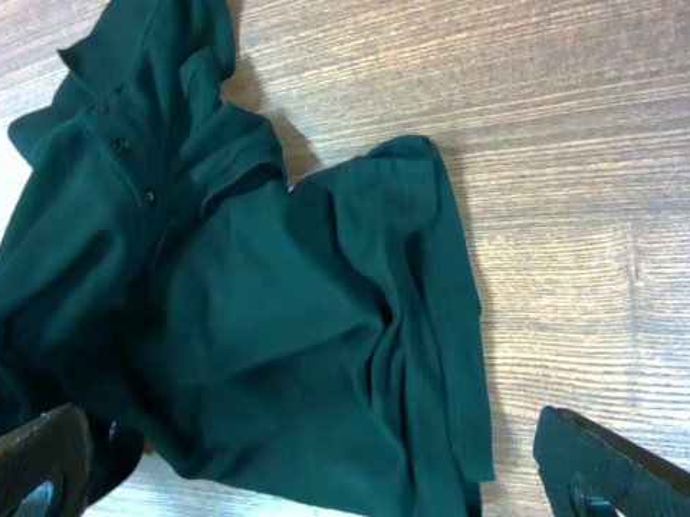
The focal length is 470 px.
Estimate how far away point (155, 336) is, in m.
0.29
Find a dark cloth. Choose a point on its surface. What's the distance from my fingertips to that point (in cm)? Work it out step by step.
Where the fingertips would meet: pixel (322, 428), depth ≈ 9.5 cm
Dark cloth: pixel (243, 310), depth ≈ 27.3 cm
Ahead = object depth − fingertip depth = 27.3 − 9.5 = 17.8 cm
Right of the fingertips ≈ -4.6 cm
Down from the fingertips ≈ -0.3 cm
Total distance = √(ahead² + right² + down²) = √(17.8² + (-4.6)² + (-0.3)²) = 18.4 cm
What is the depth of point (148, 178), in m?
0.28
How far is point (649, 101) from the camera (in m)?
0.23
